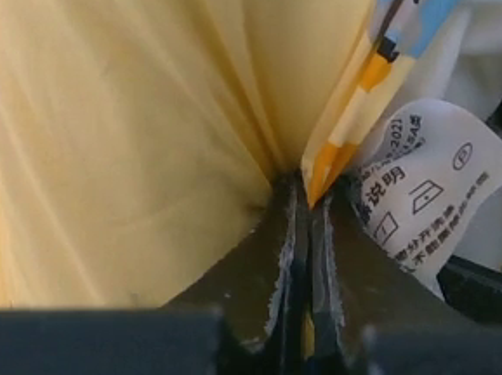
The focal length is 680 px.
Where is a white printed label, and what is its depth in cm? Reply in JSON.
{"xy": [433, 162], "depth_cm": 12.4}
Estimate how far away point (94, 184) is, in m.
0.120
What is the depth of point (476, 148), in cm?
12.5
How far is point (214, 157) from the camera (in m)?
0.122
